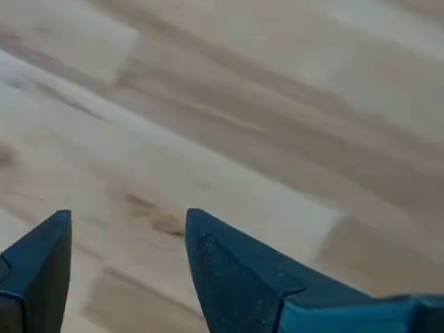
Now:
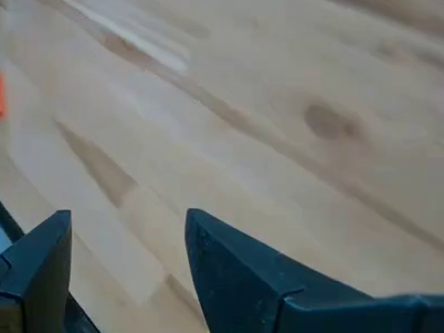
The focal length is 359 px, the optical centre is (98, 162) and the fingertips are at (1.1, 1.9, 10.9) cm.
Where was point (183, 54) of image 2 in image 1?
out of view
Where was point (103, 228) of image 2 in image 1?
out of view
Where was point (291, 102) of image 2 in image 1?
out of view
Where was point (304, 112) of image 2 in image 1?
out of view
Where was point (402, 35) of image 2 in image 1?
[25, 69]
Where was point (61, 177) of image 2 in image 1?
out of view
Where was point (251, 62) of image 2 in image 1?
out of view
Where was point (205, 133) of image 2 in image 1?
out of view
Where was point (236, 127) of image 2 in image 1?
out of view
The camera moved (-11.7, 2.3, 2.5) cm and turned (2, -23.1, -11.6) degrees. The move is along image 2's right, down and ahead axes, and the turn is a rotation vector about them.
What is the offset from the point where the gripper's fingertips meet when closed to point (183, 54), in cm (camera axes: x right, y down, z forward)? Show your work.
Same point in image 1: out of view, so can't triangulate
Estimated depth ≈ 28.9 cm
Right of the camera = (x - centre x) · depth / focal length = (183 - 98) · 28.9 / 359 = 6.8 cm
Down from the camera = (y - centre y) · depth / focal length = (54 - 162) · 28.9 / 359 = -8.7 cm
From the fingertips = (right, down, depth) - fingertips = (6.8, -8.7, 28.9) - (1.1, 1.9, 10.9) = (5.7, -10.6, 18.0) cm
If I closed now, would that point be between the fingertips? no
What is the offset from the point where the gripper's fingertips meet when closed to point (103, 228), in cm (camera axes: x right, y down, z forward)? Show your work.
Same point in image 1: out of view, so can't triangulate
Estimated depth ≈ 33.1 cm
Right of the camera = (x - centre x) · depth / focal length = (103 - 98) · 33.1 / 359 = 0.5 cm
Down from the camera = (y - centre y) · depth / focal length = (228 - 162) · 33.1 / 359 = 6.1 cm
From the fingertips = (right, down, depth) - fingertips = (0.5, 6.1, 33.1) - (1.1, 1.9, 10.9) = (-0.6, 4.2, 22.2) cm
If I closed now, would that point be between the fingertips? no
